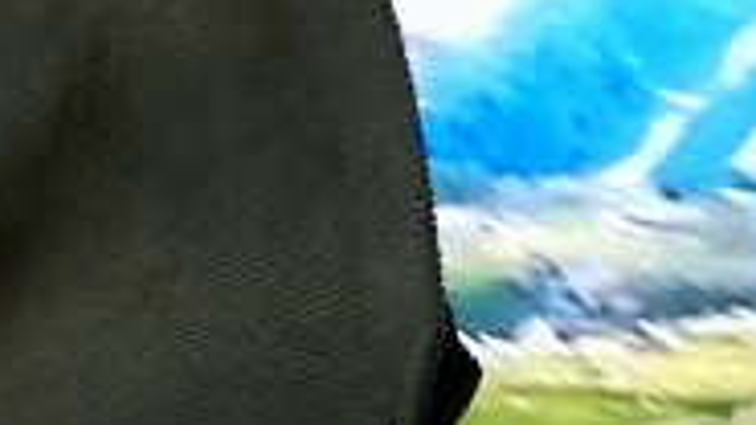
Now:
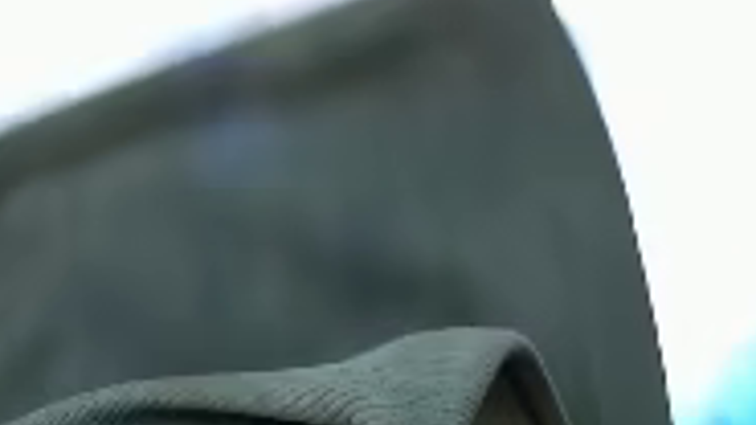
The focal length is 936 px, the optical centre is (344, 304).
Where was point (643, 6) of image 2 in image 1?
out of view
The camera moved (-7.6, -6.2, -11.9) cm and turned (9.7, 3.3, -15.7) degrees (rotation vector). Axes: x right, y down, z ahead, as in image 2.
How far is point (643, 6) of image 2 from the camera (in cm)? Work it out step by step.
Same point in image 1: out of view, so can't triangulate
Estimated depth ≈ 31.7 cm
